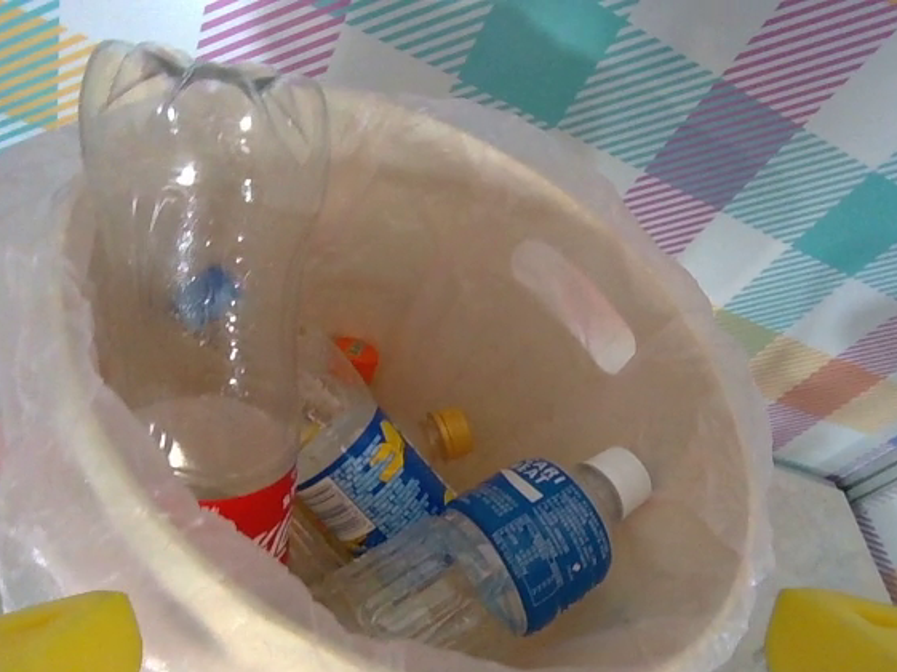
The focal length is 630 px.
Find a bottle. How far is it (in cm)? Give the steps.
Pixel: (478, 575)
Endpoints: (460, 498), (539, 630)
Span in pixels = sqrt((539 - 460)**2 + (630 - 498)**2) = 154 px
Actual span ~ 6.0 cm
Distance = focal length * actual span / span in pixels = 630 * 6.0 / 154 = 24.5 cm
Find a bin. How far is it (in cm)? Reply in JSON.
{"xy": [472, 244], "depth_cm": 35.8}
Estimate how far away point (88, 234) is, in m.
0.173
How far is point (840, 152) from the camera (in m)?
0.511
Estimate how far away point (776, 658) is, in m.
0.091
